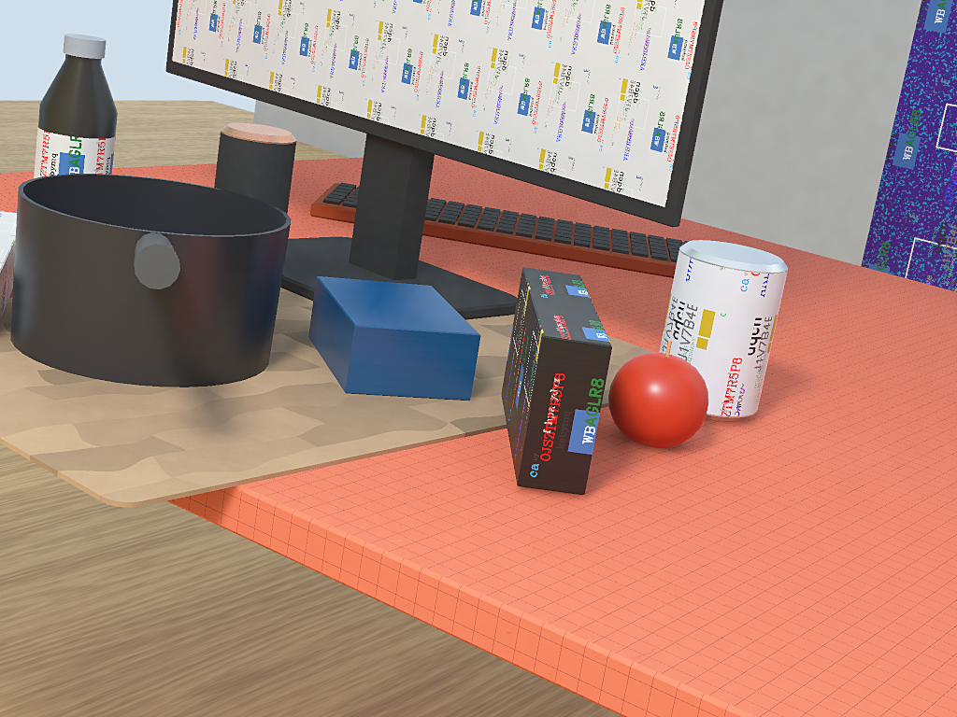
Of the spot at pixel [601, 377] and the keyboard seen at [524, 233], the lower depth value goes to the spot at pixel [601, 377].
Relative to the camera, the can seen at [725, 320] sits at a depth of 1047 mm.
From the lens, the box seen at [392, 339] is about 995 mm away.
